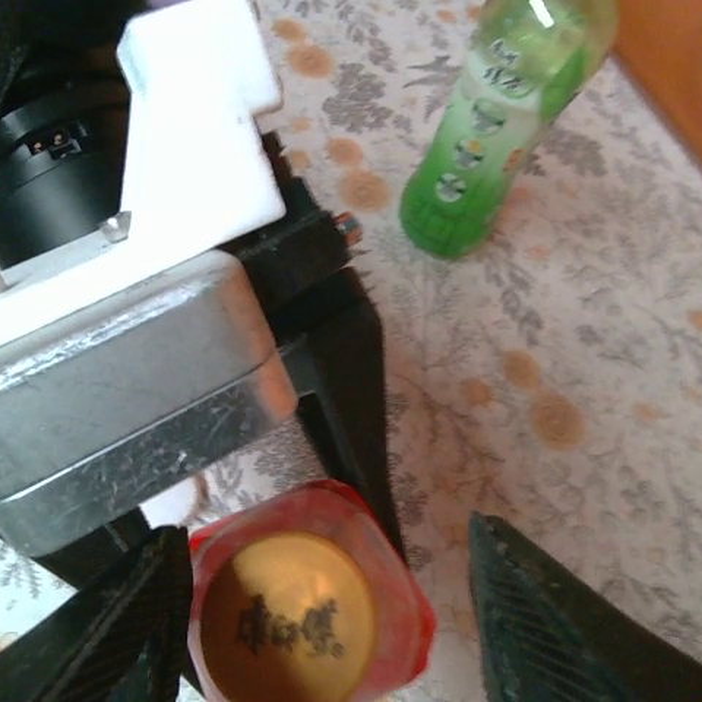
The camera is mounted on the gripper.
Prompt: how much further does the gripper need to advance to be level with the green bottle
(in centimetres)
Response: 23.4

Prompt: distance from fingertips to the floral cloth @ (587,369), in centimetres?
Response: 35.0

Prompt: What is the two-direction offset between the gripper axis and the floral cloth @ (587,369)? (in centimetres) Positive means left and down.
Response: -18.3, 11.3

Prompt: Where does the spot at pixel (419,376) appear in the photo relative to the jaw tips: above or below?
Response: above

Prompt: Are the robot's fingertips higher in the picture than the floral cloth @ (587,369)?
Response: no

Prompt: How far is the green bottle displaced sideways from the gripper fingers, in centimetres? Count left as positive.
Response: -10.1

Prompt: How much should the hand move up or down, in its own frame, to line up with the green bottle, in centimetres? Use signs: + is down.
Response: -8.0

